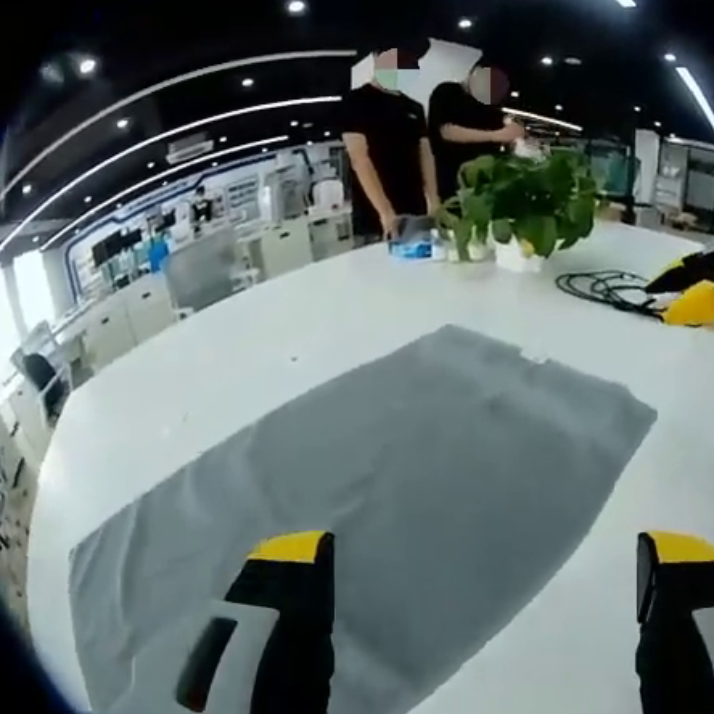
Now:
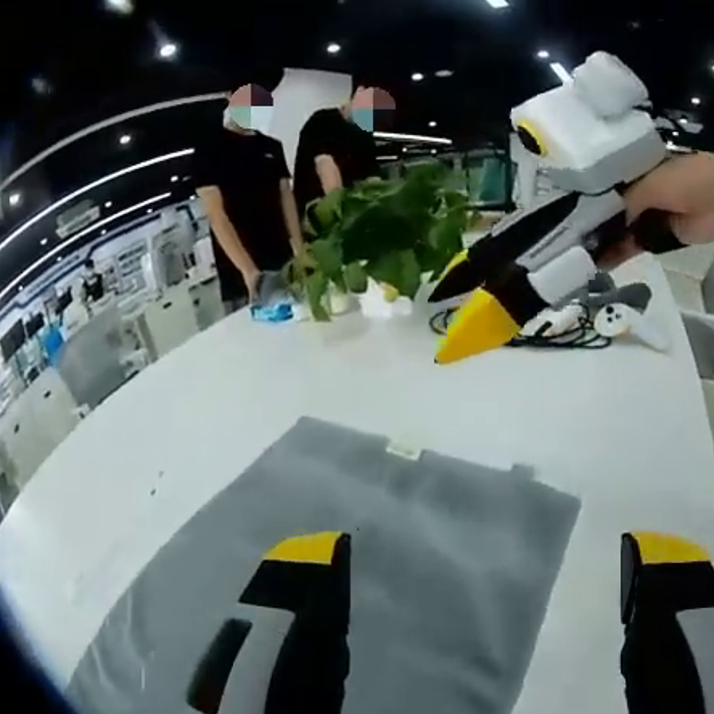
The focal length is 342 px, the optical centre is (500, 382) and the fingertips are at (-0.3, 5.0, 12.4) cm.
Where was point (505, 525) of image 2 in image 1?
[603, 414]
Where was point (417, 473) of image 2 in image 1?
[542, 372]
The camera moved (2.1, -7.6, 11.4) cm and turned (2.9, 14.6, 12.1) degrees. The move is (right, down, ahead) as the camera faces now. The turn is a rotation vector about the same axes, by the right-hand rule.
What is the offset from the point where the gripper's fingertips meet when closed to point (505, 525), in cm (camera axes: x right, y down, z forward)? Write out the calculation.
In image 1: (603, 414)
Lens distortion: too large to triangulate
Depth by eye: about 25.9 cm
Right of the camera: about 0.4 cm
Down from the camera: about 11.5 cm
Offset = (right, down, depth) - fingertips = (0.4, 11.5, 25.9) - (-0.3, 5.0, 12.4) = (0.7, 6.5, 13.5) cm
Between the fingers? no
